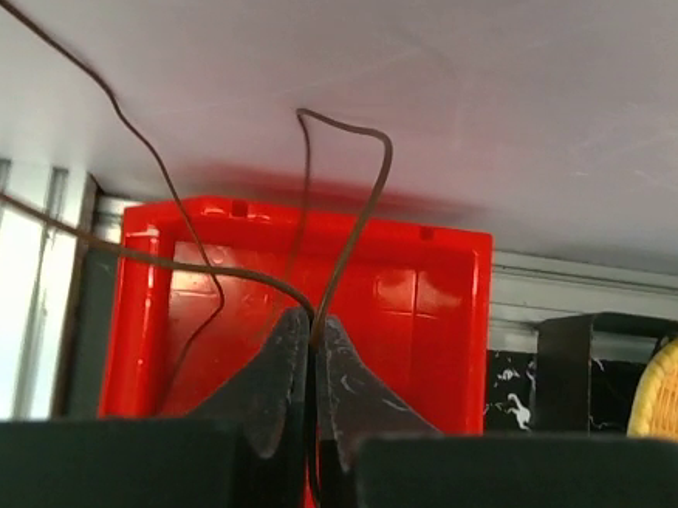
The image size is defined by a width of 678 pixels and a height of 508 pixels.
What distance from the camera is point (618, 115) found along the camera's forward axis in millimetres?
185

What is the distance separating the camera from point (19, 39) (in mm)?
175

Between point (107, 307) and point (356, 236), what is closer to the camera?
point (356, 236)

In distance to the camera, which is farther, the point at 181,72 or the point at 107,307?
the point at 107,307

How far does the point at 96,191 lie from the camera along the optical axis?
1.118ft

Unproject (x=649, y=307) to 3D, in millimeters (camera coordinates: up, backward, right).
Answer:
(-36, -412, 210)

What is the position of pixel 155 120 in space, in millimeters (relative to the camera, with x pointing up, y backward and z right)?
(52, -231, -71)

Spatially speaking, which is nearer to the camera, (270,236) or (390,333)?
(270,236)

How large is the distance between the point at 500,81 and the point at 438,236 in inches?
4.90

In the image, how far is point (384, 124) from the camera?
0.695 feet

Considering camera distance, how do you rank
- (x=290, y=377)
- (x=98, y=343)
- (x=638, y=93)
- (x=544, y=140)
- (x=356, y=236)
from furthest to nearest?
(x=98, y=343)
(x=356, y=236)
(x=544, y=140)
(x=638, y=93)
(x=290, y=377)

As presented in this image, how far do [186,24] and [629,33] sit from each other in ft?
0.358

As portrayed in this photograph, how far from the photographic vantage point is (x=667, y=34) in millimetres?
140

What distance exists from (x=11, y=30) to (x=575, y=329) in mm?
308

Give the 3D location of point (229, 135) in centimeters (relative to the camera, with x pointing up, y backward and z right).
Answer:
(4.7, -24.0, -4.4)

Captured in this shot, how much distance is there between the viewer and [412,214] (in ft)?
1.103

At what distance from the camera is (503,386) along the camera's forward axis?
37.3 centimetres

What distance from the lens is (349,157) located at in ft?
0.823

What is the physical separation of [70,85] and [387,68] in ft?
0.370

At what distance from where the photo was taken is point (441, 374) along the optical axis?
31.7 centimetres

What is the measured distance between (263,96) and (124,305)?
14.3cm

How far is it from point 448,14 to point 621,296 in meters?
0.326

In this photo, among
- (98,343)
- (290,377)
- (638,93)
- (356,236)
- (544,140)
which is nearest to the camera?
(290,377)
